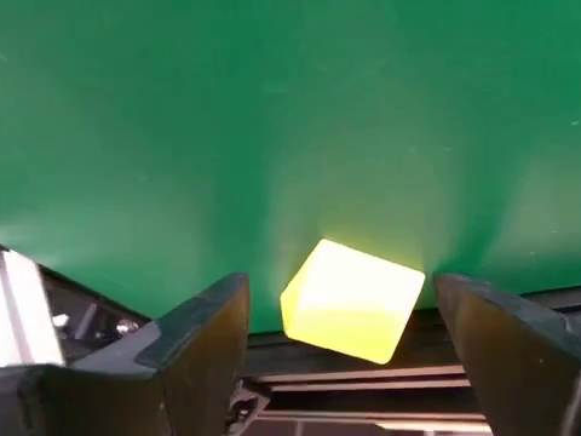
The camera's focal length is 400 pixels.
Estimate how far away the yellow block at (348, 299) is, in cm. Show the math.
Real span ≈ 2.7 cm
Edges: (331, 349), (364, 254)
Apparent span = √((364 − 331)² + (349 − 254)²) = 101 px
Depth = focal length × real span / apparent span = 400 × 2.7 / 101 = 10.7 cm
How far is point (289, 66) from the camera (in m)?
0.062
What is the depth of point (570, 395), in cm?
6.2
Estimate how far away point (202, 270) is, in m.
0.128
